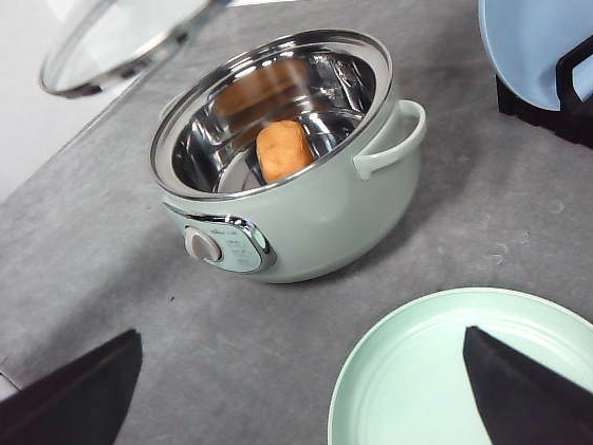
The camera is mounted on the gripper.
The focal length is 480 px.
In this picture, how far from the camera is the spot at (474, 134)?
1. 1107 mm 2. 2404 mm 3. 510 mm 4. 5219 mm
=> 3
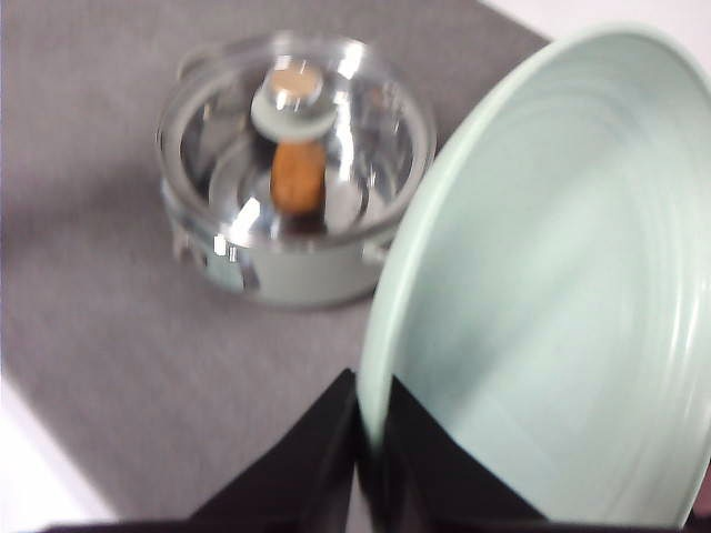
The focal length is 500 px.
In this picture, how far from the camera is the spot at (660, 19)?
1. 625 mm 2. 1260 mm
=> 1
